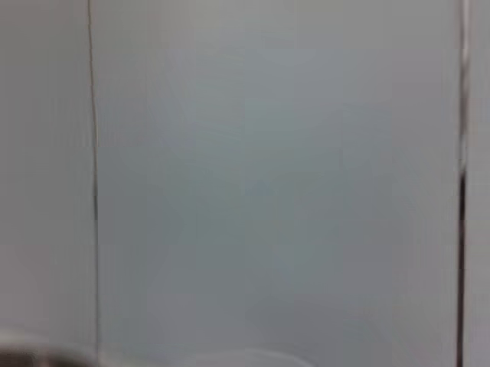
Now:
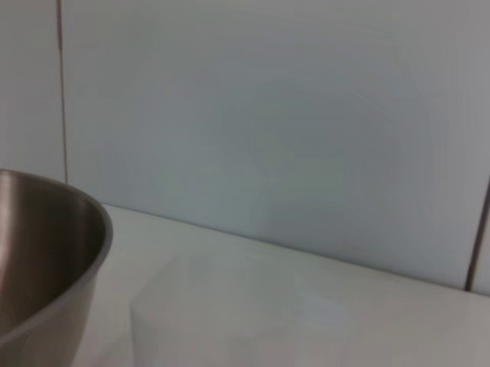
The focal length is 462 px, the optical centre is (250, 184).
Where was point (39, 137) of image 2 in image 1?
[82, 283]
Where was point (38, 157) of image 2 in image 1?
[81, 301]
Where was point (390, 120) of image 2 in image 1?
[368, 252]
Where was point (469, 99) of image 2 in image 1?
[430, 232]
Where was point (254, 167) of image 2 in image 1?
[262, 299]
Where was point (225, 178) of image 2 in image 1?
[238, 310]
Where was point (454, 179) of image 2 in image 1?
[432, 301]
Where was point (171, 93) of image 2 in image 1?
[189, 240]
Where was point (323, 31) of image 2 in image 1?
[304, 185]
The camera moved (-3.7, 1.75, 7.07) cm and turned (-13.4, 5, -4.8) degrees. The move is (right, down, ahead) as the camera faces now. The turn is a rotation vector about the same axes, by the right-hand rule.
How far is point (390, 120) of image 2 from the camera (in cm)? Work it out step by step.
Match in image 1: (368, 252)
Lens distortion: small
With the camera's turn undone = (368, 252) rotated by (13.4, -5, 4.8) degrees = (323, 151)
Parallax in x = 323 − 390 = -67 px
Pixels from centre = 323 − 250 = 73 px
Depth = (focal length × move right − pixels from centre × move ahead) / parallax = (462 × (-3.7) − 73 × 7.07) / (-67) = (-1709.4 − 516.11) / (-67) = -2225.51 / (-67) = 33.2 cm
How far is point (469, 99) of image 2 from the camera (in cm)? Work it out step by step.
Match in image 1: (430, 232)
Lens distortion: small
With the camera's turn undone = (430, 232) rotated by (13.4, -5, 4.8) degrees = (385, 137)
Parallax in x = 385 − 469 = -84 px
Pixels from centre = 385 − 250 = 135 px
Depth = (focal length × move right − pixels from centre × move ahead) / parallax = (462 × (-3.7) − 135 × 7.07) / (-84) = (-1709.4 − 954.45) / (-84) = -2663.85 / (-84) = 31.7 cm
